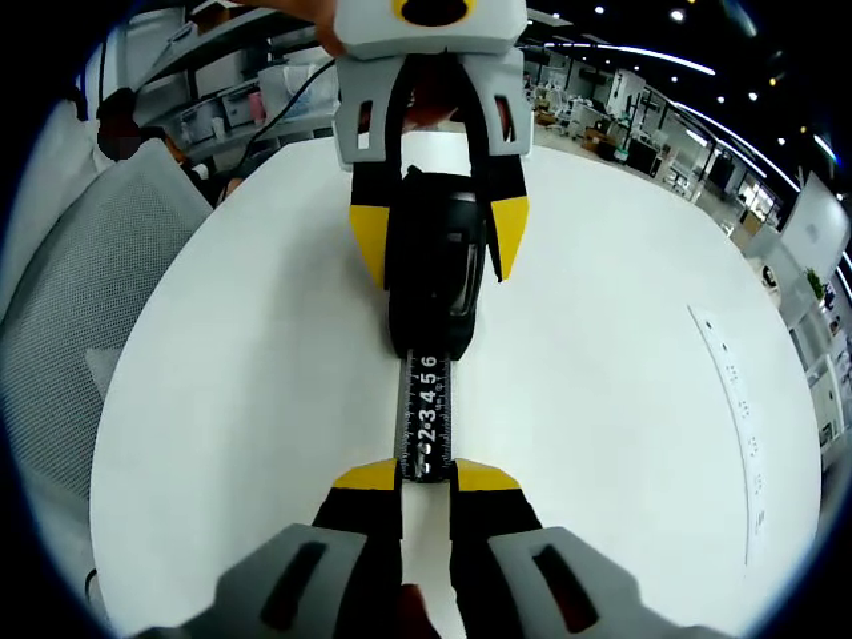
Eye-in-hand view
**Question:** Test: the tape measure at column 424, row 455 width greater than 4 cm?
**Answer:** Nope

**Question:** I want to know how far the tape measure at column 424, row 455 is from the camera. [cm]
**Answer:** 11.8 cm

